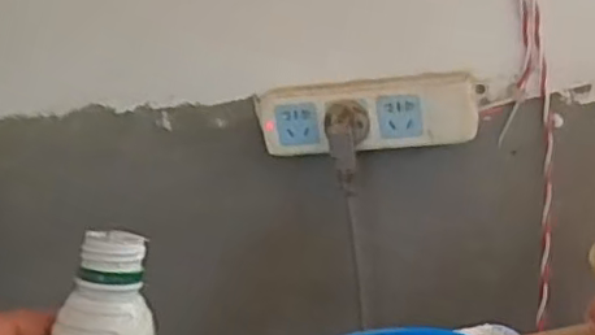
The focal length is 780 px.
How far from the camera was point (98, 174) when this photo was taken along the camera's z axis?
0.733 meters

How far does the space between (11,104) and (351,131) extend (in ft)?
1.189

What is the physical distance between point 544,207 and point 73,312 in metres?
0.380

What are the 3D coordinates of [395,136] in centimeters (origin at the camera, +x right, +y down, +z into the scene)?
(7.7, -2.4, 60.8)

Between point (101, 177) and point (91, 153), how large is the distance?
0.94 inches

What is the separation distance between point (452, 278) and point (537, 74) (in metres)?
0.182

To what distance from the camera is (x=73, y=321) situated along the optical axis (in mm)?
362

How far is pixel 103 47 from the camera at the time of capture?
77.1 cm

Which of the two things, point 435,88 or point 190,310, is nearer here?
point 435,88

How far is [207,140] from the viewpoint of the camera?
0.688m

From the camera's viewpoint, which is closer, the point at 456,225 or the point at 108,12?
the point at 456,225

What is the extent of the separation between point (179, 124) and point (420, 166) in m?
0.213

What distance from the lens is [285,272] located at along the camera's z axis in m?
0.727

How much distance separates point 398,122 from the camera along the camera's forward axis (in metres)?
0.603

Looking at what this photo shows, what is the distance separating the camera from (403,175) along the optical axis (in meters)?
0.639

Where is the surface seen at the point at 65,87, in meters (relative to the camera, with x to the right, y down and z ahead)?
(-0.225, -0.079, 0.793)

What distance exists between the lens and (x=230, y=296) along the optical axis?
0.735m

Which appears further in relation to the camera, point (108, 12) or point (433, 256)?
point (108, 12)

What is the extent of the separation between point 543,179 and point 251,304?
11.69 inches

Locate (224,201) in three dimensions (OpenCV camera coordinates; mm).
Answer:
(-65, 31, 709)

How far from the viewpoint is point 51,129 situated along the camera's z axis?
0.749m
